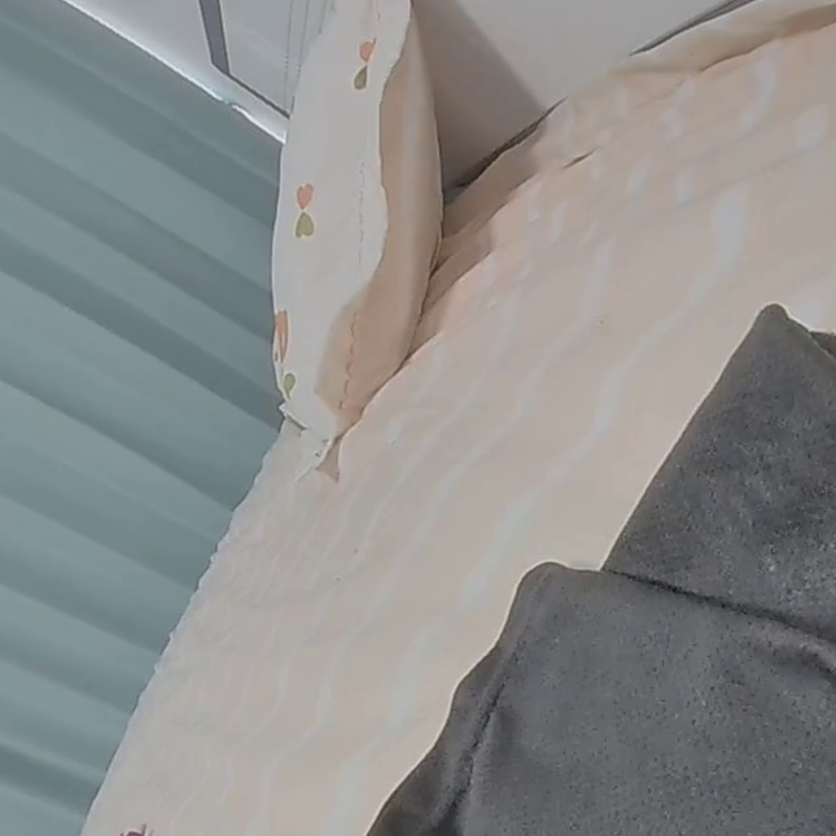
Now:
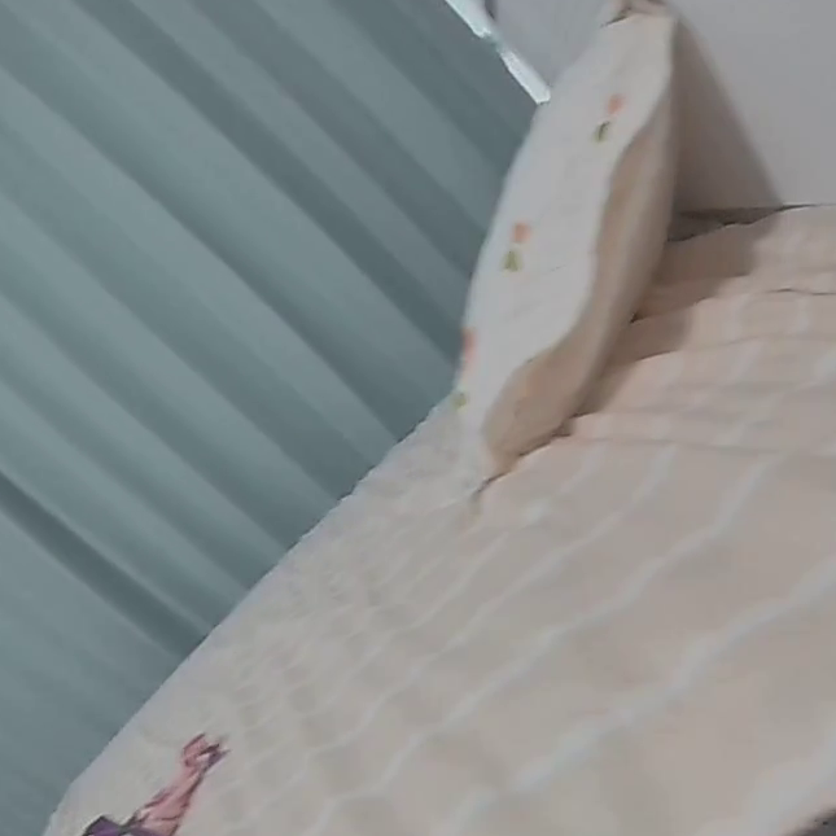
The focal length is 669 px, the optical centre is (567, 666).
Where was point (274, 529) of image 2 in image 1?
[144, 640]
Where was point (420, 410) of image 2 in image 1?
[253, 468]
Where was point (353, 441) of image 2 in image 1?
[196, 528]
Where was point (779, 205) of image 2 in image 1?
[542, 111]
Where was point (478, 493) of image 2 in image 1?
[332, 453]
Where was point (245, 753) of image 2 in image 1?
[169, 816]
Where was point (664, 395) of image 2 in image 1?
[489, 288]
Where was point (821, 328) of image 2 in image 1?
[618, 165]
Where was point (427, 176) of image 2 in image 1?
[199, 253]
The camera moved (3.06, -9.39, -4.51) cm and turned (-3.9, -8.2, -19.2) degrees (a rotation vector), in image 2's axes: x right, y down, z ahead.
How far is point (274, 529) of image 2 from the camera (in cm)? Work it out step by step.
Match in image 1: (144, 640)
Lens distortion: too large to triangulate
Depth ≈ 159.0 cm
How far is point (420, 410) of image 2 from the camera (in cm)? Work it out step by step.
Match in image 1: (253, 468)
Lens distortion: too large to triangulate
Depth ≈ 148.8 cm
